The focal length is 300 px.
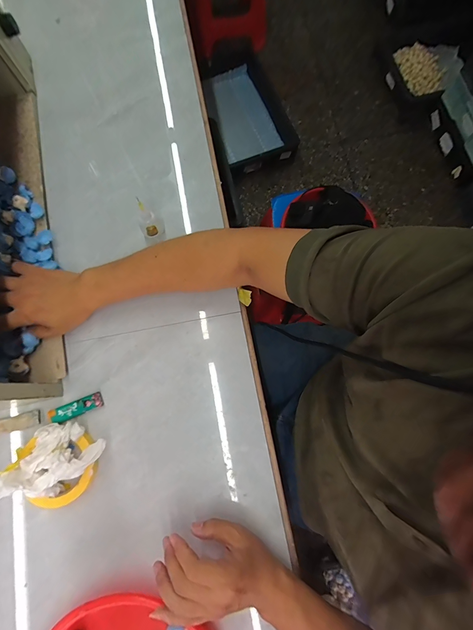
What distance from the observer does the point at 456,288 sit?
0.711 feet

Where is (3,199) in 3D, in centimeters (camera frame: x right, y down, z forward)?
(-39.2, -19.5, 50.8)

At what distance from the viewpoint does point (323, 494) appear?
1.324 feet

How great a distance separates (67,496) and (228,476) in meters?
0.224

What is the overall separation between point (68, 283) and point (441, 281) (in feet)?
1.469

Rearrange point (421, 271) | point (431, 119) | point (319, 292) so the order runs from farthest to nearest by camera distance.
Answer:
point (431, 119), point (319, 292), point (421, 271)

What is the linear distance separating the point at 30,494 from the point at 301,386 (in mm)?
443

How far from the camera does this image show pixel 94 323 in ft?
1.592

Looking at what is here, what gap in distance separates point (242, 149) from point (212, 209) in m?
1.072

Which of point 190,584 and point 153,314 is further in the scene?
point 153,314

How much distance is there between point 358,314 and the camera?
29.3cm

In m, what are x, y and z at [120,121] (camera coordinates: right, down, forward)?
(-0.214, -0.356, 0.555)

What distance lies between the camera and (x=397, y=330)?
0.241 m

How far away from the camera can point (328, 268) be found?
0.305m

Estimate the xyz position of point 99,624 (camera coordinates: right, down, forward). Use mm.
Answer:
(-178, 401, 390)

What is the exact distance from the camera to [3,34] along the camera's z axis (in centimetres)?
50.2

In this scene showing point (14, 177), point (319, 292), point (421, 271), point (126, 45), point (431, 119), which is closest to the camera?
point (421, 271)

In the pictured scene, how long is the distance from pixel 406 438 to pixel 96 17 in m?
0.889

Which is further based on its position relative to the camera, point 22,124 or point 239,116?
point 239,116

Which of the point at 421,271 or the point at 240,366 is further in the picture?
the point at 240,366

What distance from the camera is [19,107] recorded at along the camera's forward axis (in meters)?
0.549

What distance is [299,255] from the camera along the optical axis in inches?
12.44

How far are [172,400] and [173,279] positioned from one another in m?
0.188
